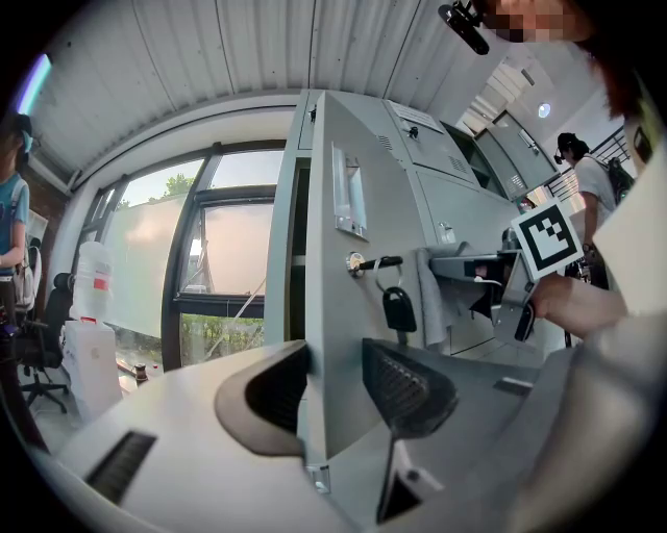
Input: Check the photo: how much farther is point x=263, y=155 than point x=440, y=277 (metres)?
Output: 1.039 m
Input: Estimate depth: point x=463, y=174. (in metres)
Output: 0.377 m
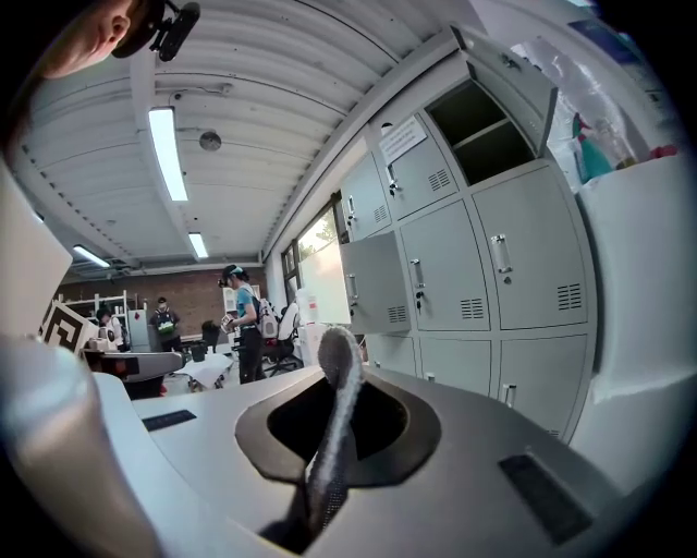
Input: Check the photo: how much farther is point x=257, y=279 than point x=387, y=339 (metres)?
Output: 3.548 m
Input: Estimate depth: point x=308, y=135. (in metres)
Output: 1.439 m
